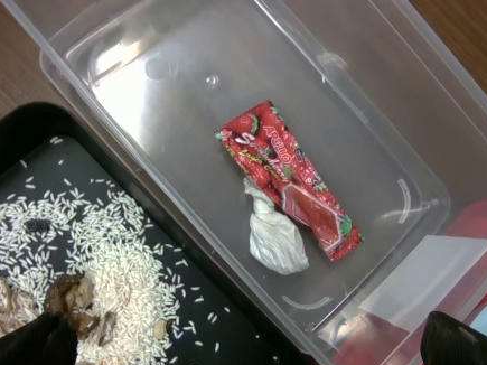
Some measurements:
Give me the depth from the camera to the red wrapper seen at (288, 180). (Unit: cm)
27.7 cm.
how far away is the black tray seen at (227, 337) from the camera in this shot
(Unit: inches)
10.8 in.
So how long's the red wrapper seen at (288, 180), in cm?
13.6 cm.
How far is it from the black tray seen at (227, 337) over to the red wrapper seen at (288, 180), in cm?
12.7 cm.
